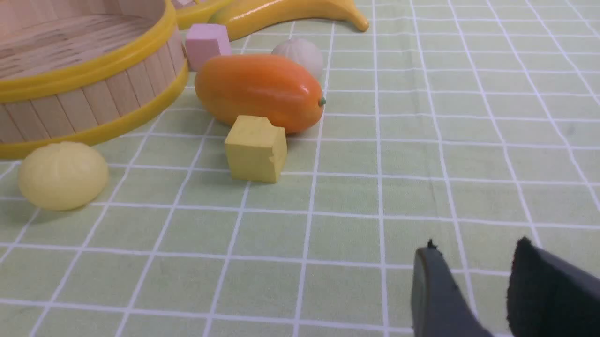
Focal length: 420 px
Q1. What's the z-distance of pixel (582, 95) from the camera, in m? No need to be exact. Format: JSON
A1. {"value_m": 0.39}

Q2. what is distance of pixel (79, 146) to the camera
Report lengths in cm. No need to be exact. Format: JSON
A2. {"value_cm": 31}

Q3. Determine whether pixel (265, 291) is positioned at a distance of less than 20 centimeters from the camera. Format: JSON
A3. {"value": false}

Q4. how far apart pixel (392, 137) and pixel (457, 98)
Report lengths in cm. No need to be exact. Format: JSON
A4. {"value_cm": 9}

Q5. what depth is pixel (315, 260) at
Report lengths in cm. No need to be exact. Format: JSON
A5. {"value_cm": 28}

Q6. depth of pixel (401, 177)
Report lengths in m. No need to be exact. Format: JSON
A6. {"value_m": 0.33}

